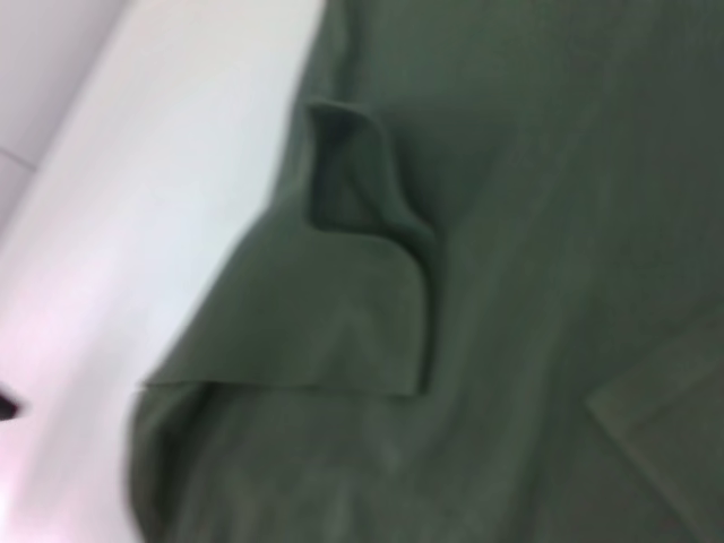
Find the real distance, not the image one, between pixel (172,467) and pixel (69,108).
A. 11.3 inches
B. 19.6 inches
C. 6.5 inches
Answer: B
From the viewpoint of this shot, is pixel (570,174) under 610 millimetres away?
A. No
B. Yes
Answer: B
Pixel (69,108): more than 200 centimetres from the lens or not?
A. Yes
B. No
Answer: B
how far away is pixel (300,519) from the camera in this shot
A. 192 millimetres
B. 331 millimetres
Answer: B
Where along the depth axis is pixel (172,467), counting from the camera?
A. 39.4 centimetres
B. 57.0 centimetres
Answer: A
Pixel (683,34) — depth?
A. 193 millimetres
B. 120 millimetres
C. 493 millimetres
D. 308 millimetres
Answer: D
